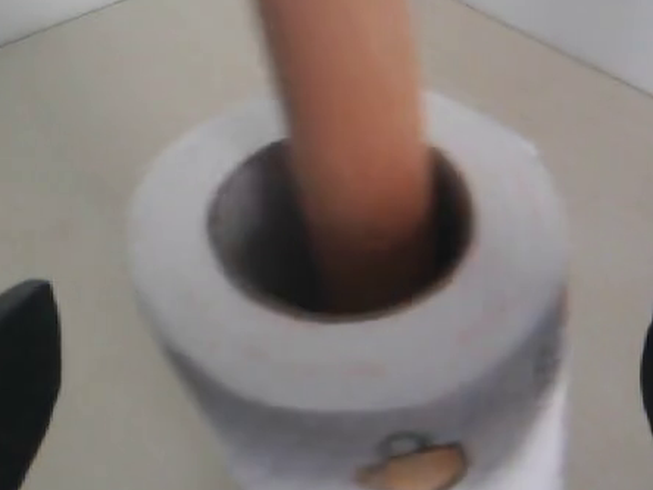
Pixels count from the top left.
gap fingertips the roll near x=418, y=406: 3 centimetres
